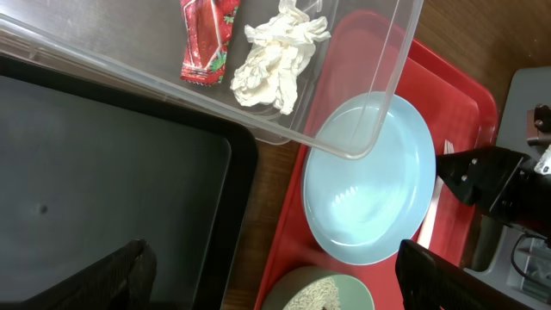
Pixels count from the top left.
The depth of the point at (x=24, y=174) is 18.4 centimeters.
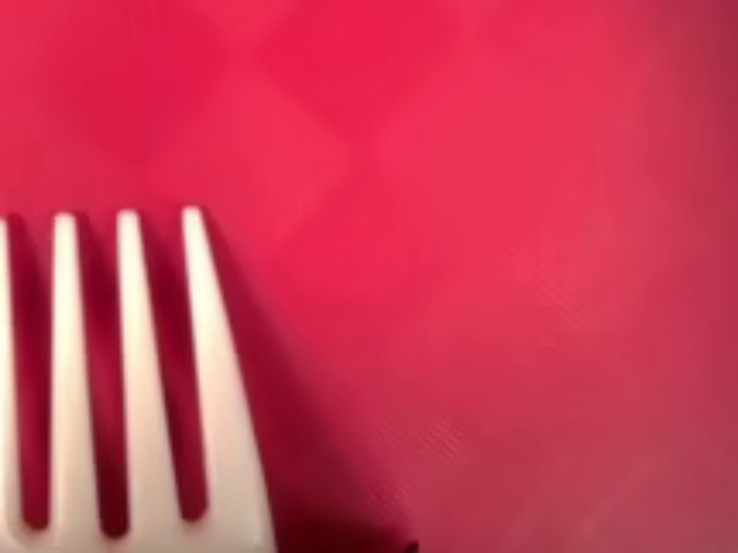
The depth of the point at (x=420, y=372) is 9.7 centimeters.
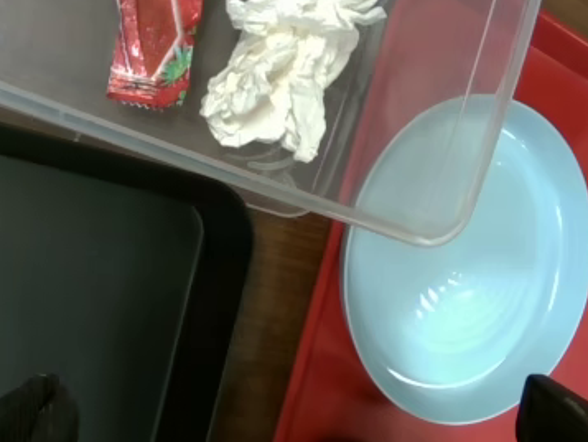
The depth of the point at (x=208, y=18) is 23.5 centimeters.
